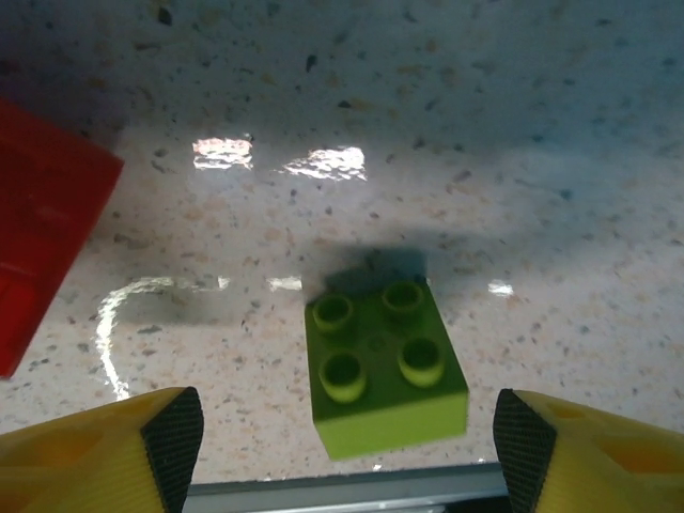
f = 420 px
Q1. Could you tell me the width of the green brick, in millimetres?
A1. 30 mm

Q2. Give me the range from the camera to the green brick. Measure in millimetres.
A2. 83 mm

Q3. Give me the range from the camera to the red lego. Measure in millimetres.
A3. 49 mm

